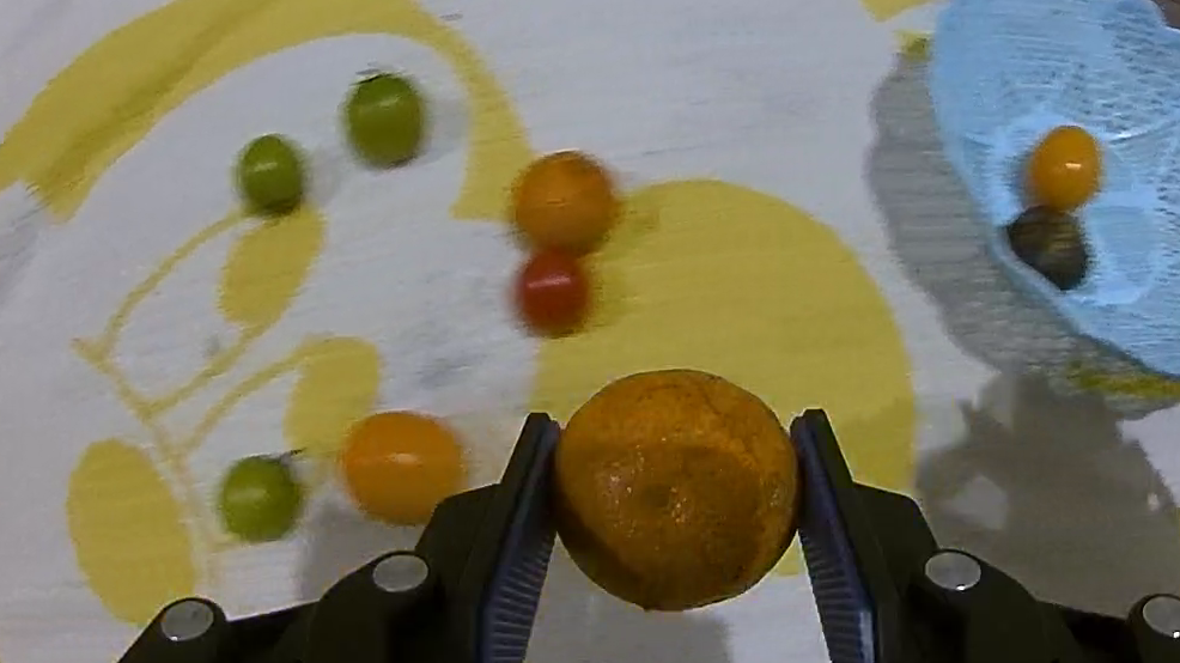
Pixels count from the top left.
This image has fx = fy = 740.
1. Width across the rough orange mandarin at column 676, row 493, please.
1.4 inches
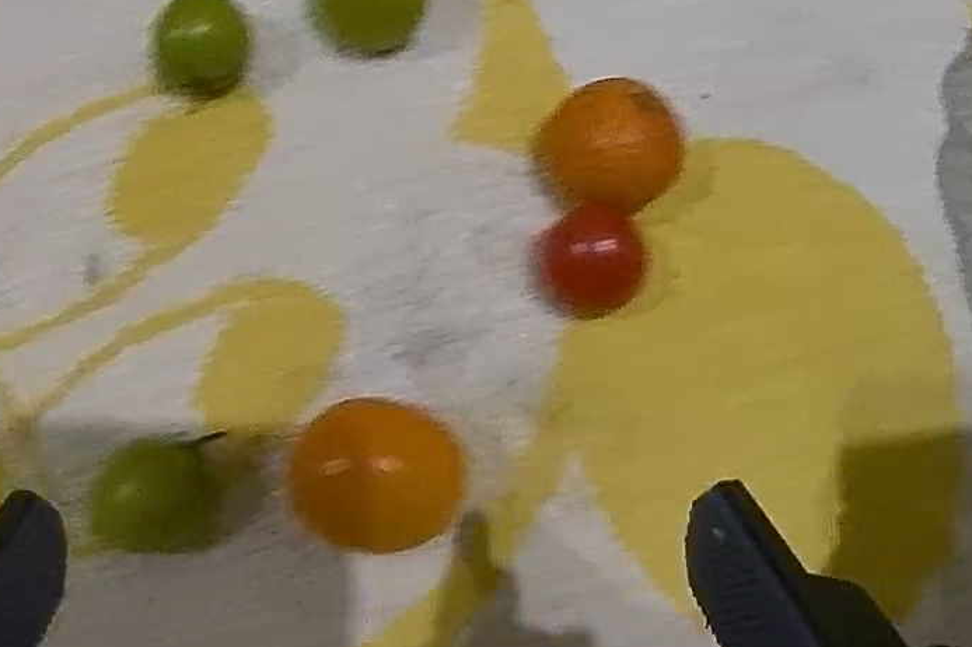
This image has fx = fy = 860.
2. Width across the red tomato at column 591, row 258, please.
1.2 inches
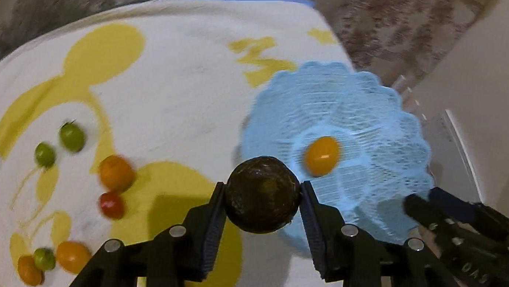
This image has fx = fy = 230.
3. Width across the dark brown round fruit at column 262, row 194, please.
1.5 inches
